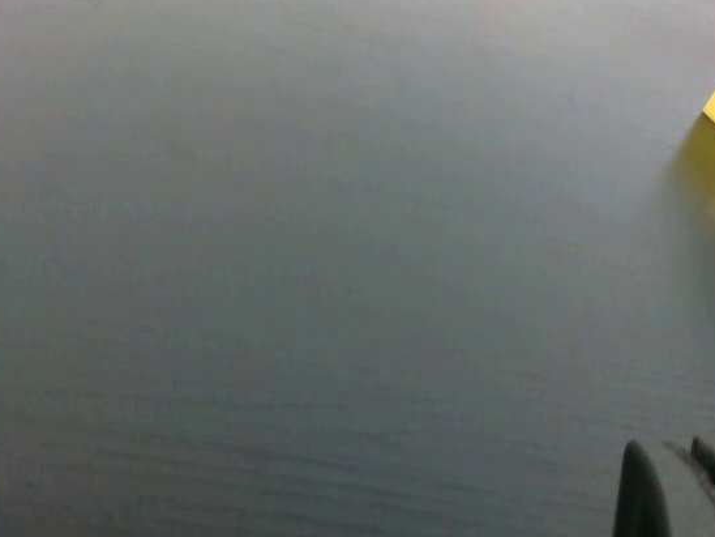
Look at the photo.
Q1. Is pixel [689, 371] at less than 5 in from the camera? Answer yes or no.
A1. no

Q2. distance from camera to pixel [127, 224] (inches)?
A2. 8.9 in

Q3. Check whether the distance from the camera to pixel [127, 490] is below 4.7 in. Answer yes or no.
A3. no

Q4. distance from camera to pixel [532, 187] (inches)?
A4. 11.7 in

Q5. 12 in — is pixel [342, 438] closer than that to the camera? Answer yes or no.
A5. yes

